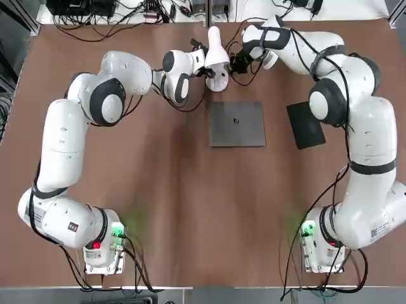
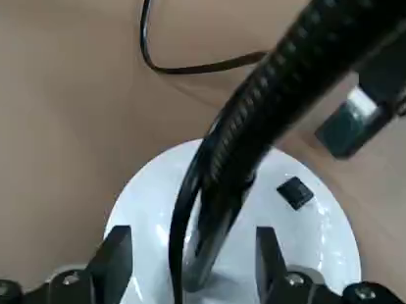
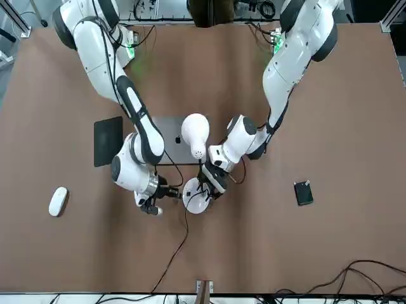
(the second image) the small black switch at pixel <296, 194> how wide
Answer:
Approximately 16 millimeters
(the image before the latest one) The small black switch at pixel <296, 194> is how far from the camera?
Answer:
Approximately 219 millimeters
